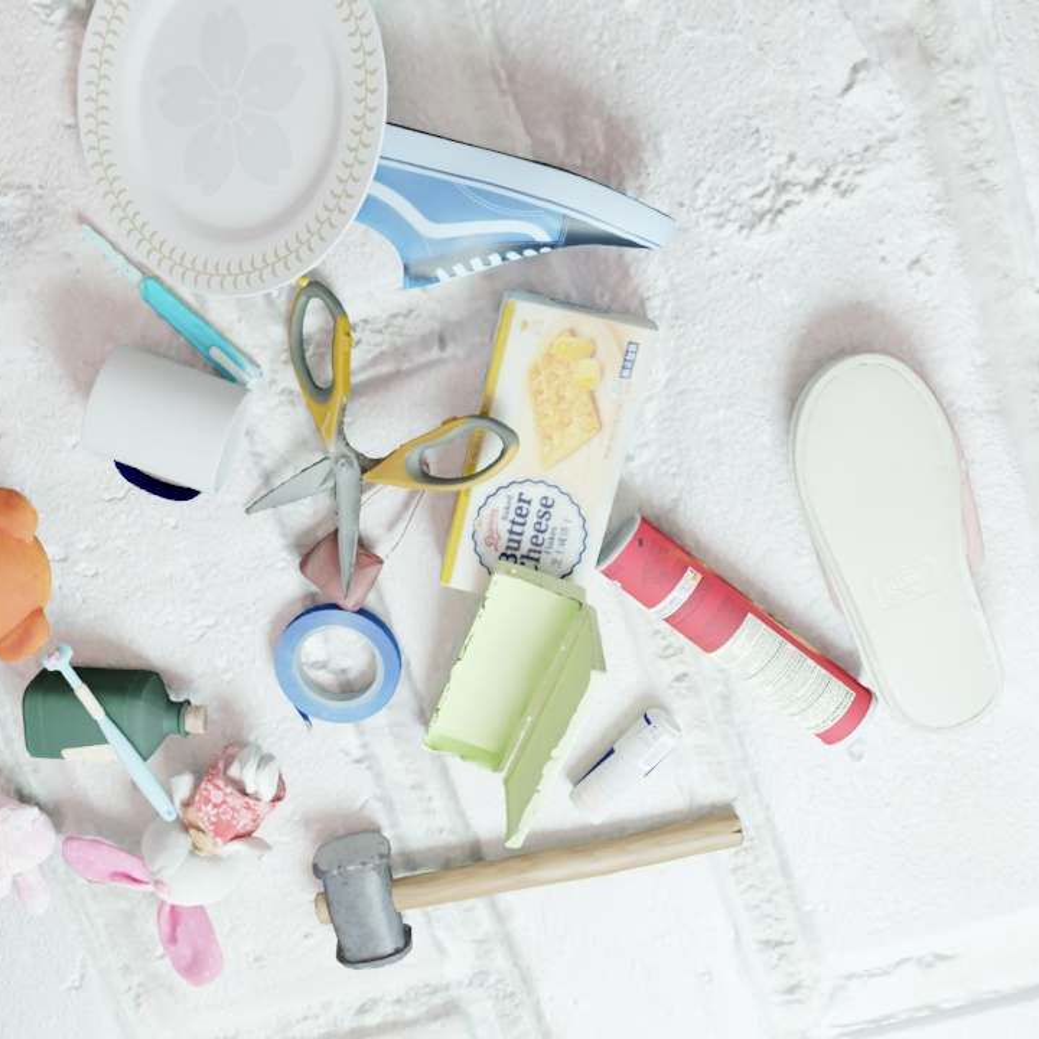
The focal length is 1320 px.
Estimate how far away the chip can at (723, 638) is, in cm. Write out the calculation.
Opposite edges: (608, 535), (859, 726)
Physical span across the line of sight: about 22.1 cm
Apparent span = sqrt((859 - 608)^2 + (726 - 535)^2) = 315 px
Distance from the camera = focal length * physical span / apparent span = 1320 * 22.1 / 315 = 92.6 cm
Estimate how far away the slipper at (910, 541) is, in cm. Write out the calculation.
Opposite edges: (844, 357), (959, 726)
Physical span across the line of sight: about 26.3 cm
Apparent span = sqrt((959 - 844)^2 + (726 - 357)^2) = 387 px
Distance from the camera = focal length * physical span / apparent span = 1320 * 26.3 / 387 = 89.7 cm
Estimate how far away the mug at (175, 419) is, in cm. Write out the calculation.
Opposite edges: (90, 391), (238, 444)
Physical span across the line of sight: about 11.1 cm
Apparent span = sqrt((238 - 90)^2 + (444 - 391)^2) = 157 px
Distance from the camera = focal length * physical span / apparent span = 1320 * 11.1 / 157 = 93.3 cm
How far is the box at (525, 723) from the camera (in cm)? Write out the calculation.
Opposite edges: (597, 621), (504, 843)
Physical span across the line of sight: about 16.8 cm
Apparent span = sqrt((597 - 504)^2 + (843 - 621)^2) = 241 px
Distance from the camera = focal length * physical span / apparent span = 1320 * 16.8 / 241 = 92.0 cm
